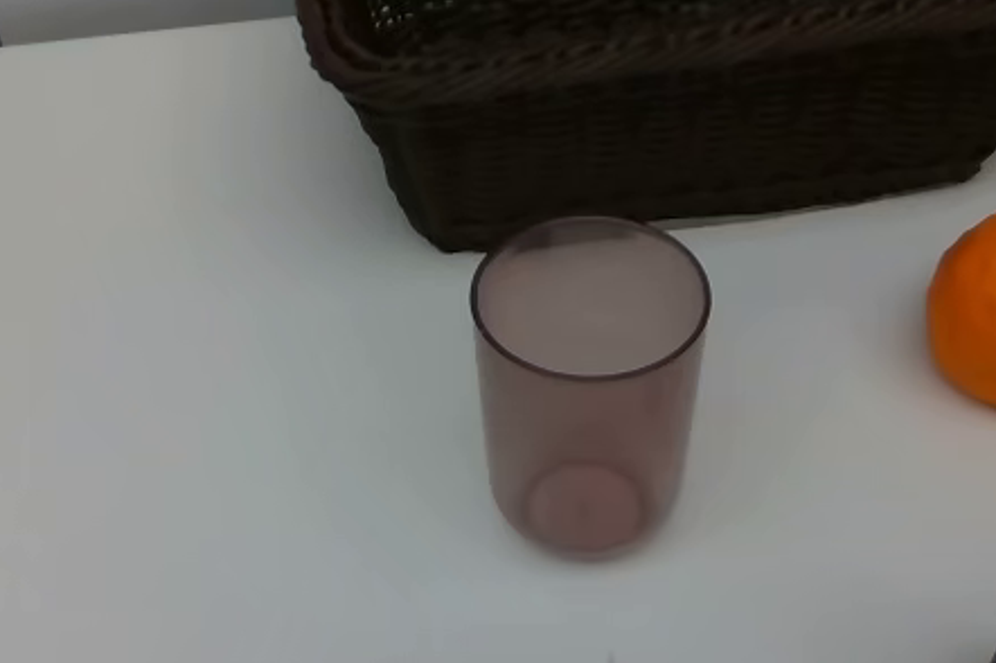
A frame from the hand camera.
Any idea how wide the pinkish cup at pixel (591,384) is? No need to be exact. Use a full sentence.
The breadth of the pinkish cup at pixel (591,384) is about 0.06 m.

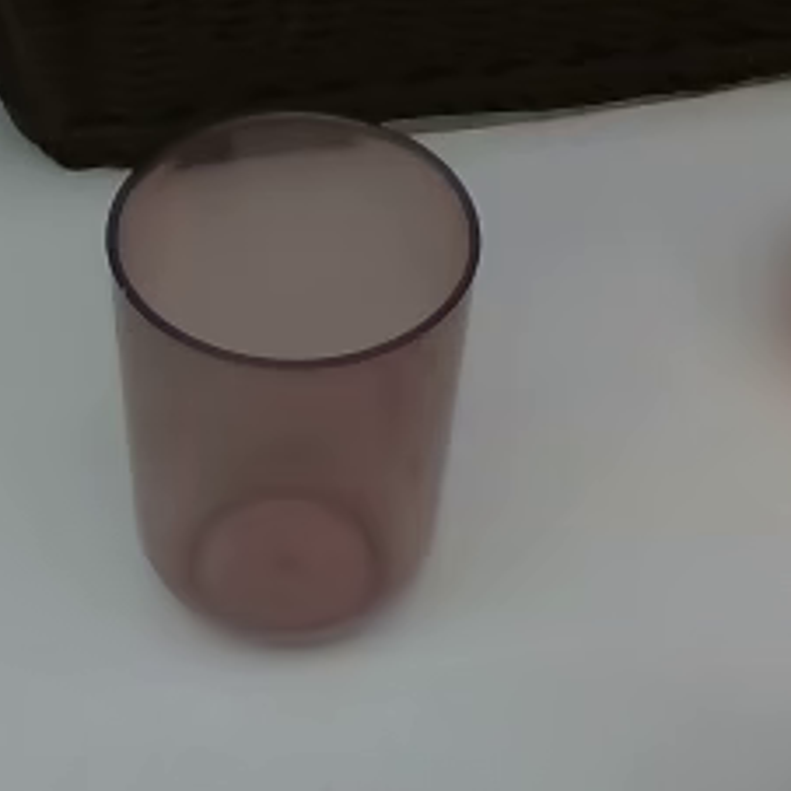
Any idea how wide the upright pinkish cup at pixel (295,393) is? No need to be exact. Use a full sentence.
The breadth of the upright pinkish cup at pixel (295,393) is about 0.06 m.

